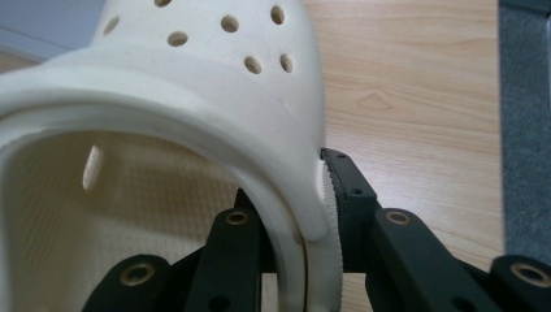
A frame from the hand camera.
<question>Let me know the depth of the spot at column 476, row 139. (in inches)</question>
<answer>6.6 inches.</answer>
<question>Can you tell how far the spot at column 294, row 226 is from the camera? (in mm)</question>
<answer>67 millimeters.</answer>
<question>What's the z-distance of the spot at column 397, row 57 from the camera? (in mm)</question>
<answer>184 millimeters.</answer>
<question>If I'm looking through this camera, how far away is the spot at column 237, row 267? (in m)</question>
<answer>0.055 meters.</answer>
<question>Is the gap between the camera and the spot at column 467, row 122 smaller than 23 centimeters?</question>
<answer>Yep.</answer>
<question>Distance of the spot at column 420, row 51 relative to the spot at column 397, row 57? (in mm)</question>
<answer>17 millimeters.</answer>
